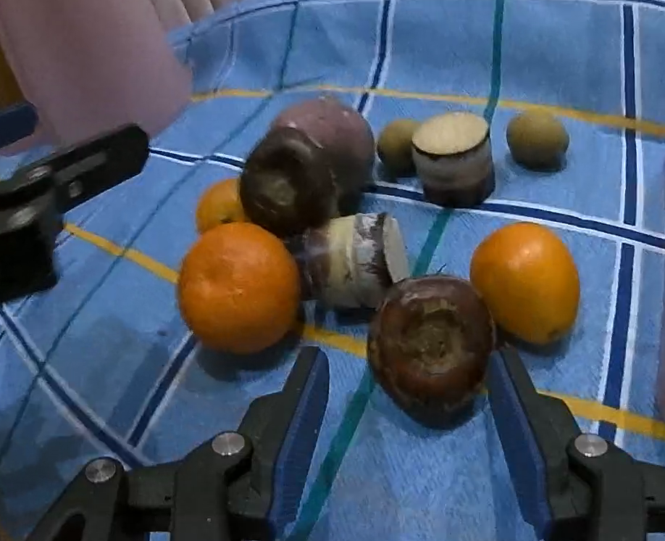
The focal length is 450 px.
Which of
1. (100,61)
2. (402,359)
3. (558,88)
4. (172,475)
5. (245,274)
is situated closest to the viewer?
(172,475)

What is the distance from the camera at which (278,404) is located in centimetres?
9.5

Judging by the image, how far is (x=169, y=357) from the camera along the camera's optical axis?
175 millimetres

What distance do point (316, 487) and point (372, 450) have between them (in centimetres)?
2.1

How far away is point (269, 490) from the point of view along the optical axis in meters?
0.07

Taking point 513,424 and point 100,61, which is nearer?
point 513,424

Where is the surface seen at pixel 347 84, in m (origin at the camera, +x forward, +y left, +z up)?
(0.273, -0.007, 0.121)

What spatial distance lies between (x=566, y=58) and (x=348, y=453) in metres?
0.22

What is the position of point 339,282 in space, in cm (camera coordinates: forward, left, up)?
(14.9, -0.2, -0.4)

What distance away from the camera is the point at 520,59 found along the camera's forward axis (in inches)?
8.49

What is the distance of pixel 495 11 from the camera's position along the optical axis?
0.720 ft

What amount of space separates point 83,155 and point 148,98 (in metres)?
0.24

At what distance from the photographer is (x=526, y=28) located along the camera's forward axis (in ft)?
0.69

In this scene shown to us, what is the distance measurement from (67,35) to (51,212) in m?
0.26

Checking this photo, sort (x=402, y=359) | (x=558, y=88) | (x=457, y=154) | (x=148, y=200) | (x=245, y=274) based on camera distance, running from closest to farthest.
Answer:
(x=402, y=359), (x=245, y=274), (x=457, y=154), (x=558, y=88), (x=148, y=200)

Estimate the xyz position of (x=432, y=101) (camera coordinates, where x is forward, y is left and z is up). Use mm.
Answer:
(239, -56, 97)

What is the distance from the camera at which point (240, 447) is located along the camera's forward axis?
8.0 centimetres

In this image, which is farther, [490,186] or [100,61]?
[100,61]

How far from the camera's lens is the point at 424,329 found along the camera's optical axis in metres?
0.12

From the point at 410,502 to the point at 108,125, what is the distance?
1.099 feet

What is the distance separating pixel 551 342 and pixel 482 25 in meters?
0.20

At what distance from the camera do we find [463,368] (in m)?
0.11

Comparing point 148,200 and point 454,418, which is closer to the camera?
point 454,418
